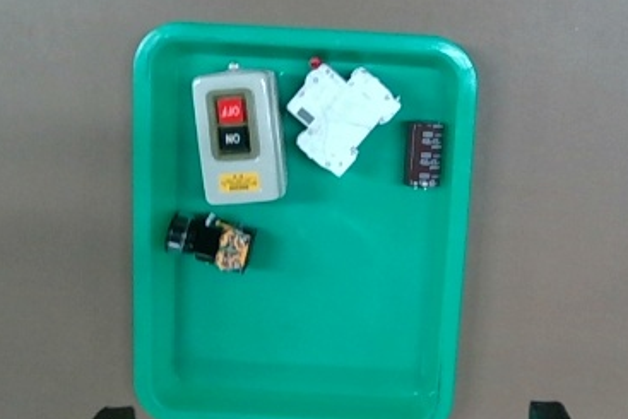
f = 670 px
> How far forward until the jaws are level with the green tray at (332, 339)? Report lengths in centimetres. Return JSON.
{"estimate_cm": 39.5}
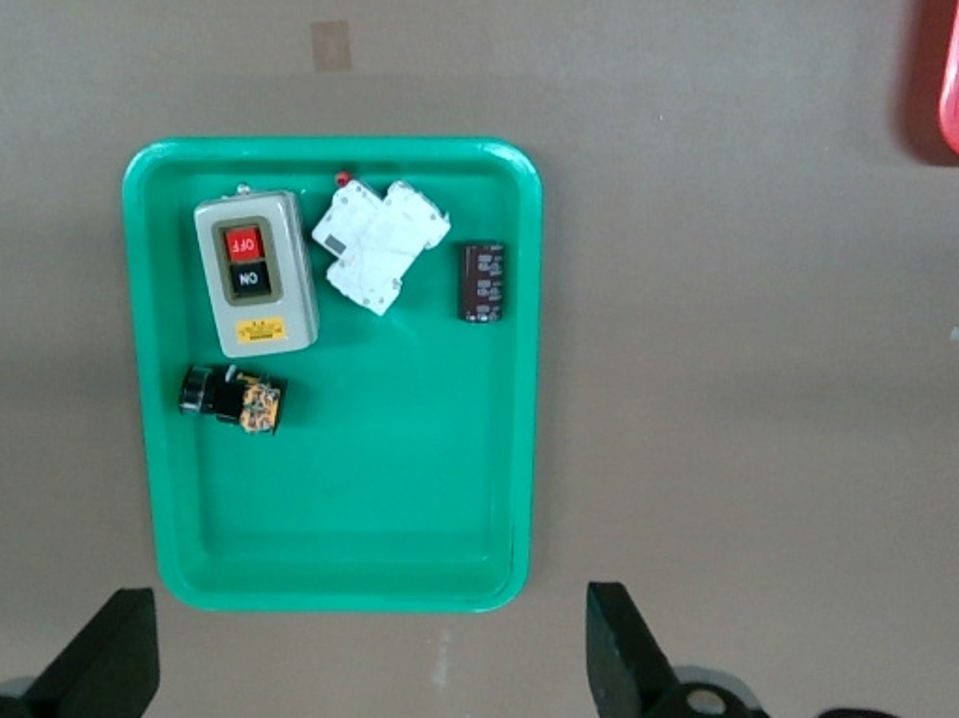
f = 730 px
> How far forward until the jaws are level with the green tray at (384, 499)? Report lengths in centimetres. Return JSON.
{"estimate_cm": 36.2}
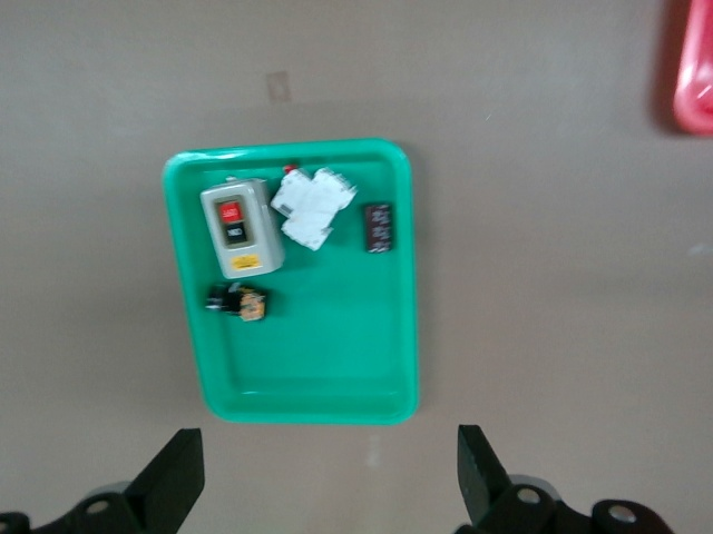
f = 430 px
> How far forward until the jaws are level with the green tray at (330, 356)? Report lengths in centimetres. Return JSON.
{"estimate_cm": 36.2}
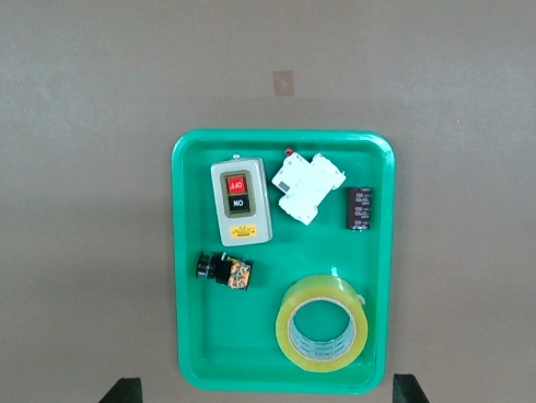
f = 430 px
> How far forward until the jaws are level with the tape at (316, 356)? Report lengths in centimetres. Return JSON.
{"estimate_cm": 35.1}
